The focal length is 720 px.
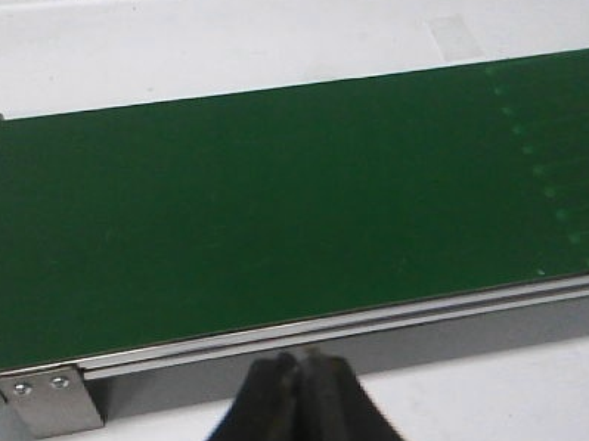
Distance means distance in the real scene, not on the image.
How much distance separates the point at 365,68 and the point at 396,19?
0.060 meters

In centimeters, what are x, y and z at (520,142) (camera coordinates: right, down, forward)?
(12.1, -4.2, 39.1)

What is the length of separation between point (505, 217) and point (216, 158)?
5.94 inches

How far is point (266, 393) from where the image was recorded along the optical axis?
0.102m

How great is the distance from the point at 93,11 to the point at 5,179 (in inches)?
8.98

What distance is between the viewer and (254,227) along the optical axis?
0.356 meters

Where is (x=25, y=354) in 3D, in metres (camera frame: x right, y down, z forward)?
(-0.116, 0.058, 0.313)

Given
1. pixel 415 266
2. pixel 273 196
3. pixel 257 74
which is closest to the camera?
pixel 415 266

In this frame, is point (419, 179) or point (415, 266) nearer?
point (415, 266)

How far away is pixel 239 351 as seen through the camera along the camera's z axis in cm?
33.4

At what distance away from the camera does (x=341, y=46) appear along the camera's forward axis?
537 mm

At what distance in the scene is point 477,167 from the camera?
0.380 metres

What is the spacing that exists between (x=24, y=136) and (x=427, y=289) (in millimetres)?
225

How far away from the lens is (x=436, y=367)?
38.9 cm

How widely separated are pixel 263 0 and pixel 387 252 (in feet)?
0.964

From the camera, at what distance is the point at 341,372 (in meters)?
0.104

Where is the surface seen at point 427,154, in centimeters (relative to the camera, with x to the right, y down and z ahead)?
(7.1, -3.5, 38.5)

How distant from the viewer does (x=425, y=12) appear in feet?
1.842

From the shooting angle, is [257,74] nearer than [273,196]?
No

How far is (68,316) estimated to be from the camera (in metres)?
0.325

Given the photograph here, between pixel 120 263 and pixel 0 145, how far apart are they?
10.2 centimetres

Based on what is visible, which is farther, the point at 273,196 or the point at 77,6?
the point at 77,6

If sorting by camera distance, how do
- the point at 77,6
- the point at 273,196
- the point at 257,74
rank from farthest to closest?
the point at 77,6 > the point at 257,74 > the point at 273,196
